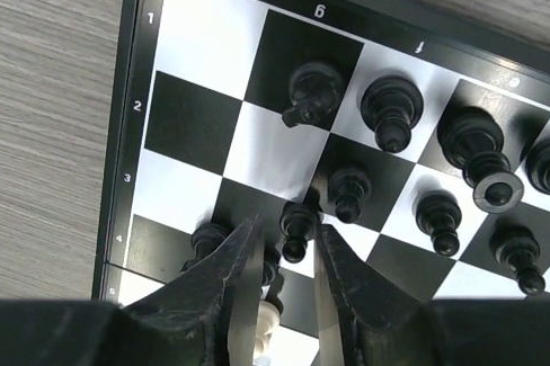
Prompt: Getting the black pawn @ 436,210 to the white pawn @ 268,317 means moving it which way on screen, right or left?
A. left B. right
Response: A.

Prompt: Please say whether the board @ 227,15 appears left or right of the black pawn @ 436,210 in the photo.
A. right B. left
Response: B.

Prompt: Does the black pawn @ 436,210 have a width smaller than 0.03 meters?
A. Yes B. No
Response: A.

